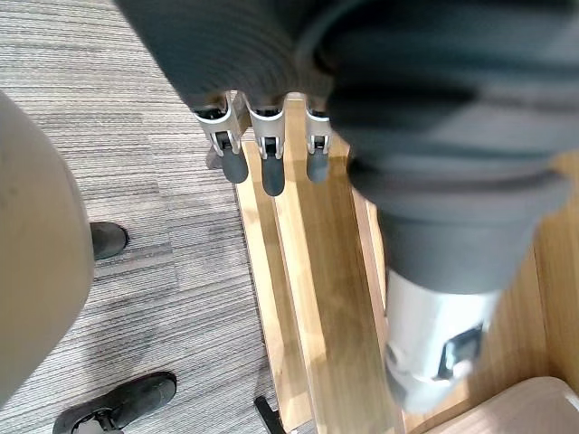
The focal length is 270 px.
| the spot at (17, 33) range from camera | 432mm. |
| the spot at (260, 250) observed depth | 484mm. |
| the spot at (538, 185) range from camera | 44mm. |
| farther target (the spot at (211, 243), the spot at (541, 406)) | The spot at (211, 243). |
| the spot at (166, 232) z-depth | 507mm. |
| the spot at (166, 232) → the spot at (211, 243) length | 82mm. |
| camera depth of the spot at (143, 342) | 489mm. |
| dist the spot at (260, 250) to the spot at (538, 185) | 456mm. |
